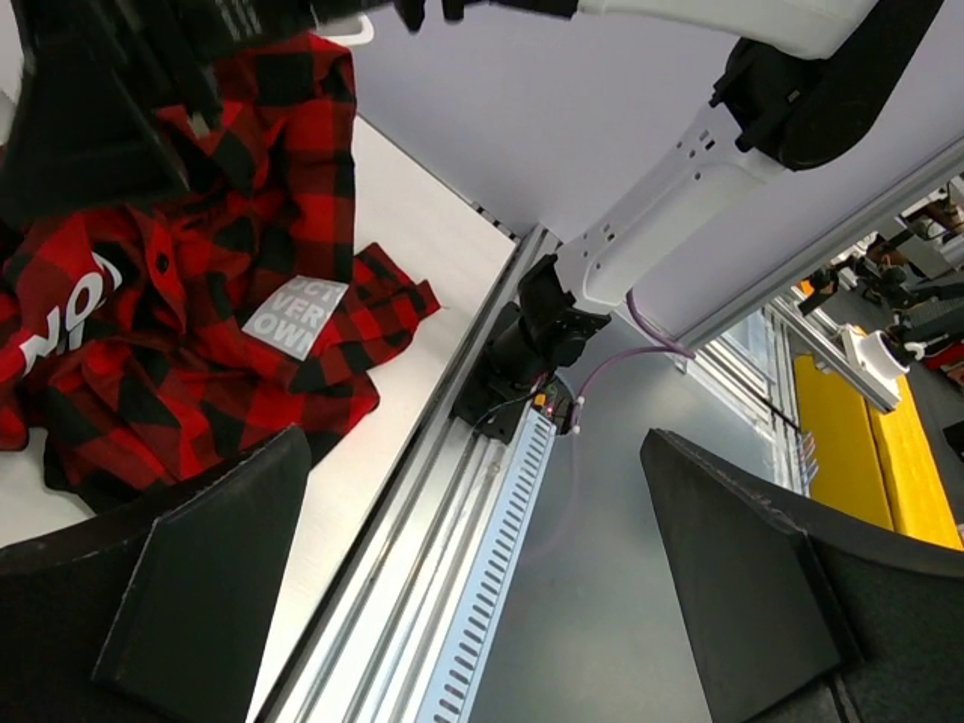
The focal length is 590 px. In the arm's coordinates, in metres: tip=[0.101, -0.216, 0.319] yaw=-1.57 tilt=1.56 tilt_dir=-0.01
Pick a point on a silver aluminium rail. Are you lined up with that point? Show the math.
Silver aluminium rail: pixel (454, 514)
Where the gripper would land if it went straight down: (192, 672)
Error right in the image ≈ 0.178 m
Error up in the image ≈ 0.151 m
Image right, in the arm's axes = (cos(yaw), sin(yaw)) = (cos(-1.57), sin(-1.57)) = (0.001, -1.000)
Image up, in the arm's axes = (-sin(yaw), cos(yaw)) = (1.000, 0.001)
Move = error right × image right + error up × image up = 0.178 × (0.001, -1.000) + 0.151 × (1.000, 0.001) = (0.151, -0.178) m
Target = tip + move = (0.101, -0.216) + (0.151, -0.178) = (0.252, -0.394) m
Length of the move = √(0.151² + (-0.178)²) = 0.233 m
Lined up (within 0.02 m)? 0.233 ≥ 0.02, so no
